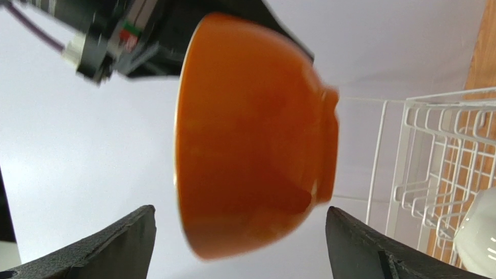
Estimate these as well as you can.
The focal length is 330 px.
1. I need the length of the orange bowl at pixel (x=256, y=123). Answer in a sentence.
The estimated length of the orange bowl at pixel (x=256, y=123) is 9.4 cm.
